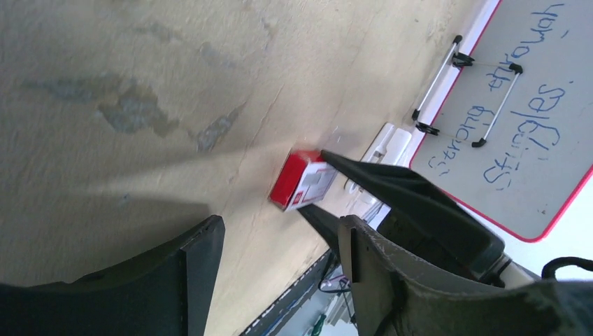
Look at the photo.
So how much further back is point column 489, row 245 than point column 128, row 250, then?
3.6 centimetres
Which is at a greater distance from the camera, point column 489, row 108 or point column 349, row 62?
Point column 489, row 108
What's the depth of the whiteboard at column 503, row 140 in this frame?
51.7 centimetres
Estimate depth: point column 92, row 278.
7.2 centimetres
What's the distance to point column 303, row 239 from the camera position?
33.5 centimetres
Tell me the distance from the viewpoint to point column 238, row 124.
13.3 centimetres
